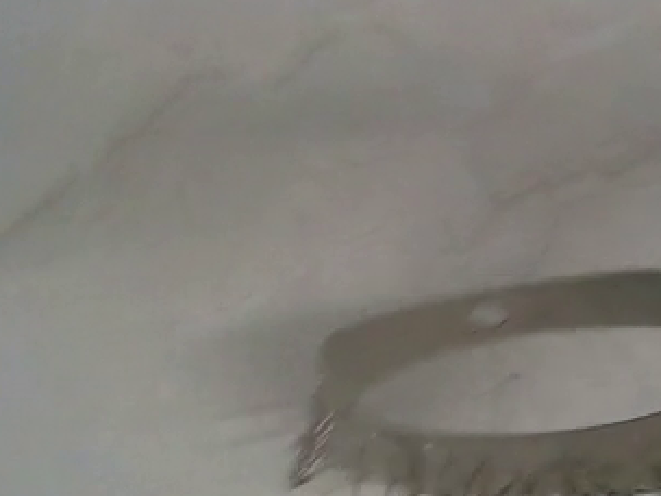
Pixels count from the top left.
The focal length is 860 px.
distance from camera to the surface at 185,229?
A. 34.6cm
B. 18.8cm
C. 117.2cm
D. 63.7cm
A
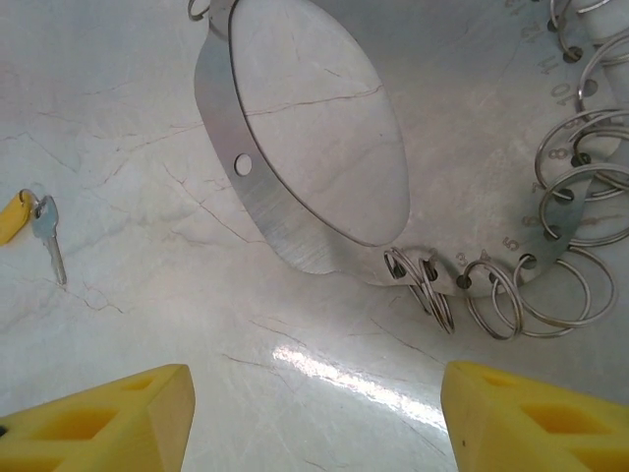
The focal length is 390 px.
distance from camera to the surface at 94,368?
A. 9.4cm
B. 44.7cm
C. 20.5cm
C
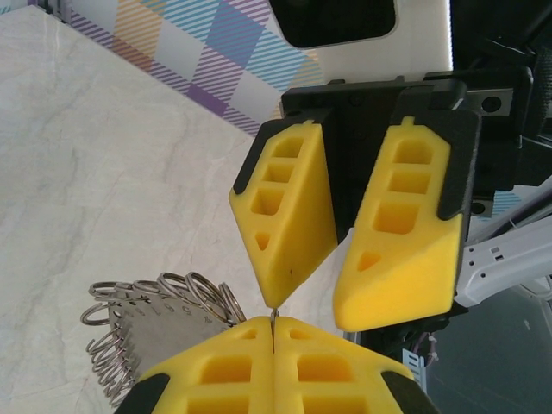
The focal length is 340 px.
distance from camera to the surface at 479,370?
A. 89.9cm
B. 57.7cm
B
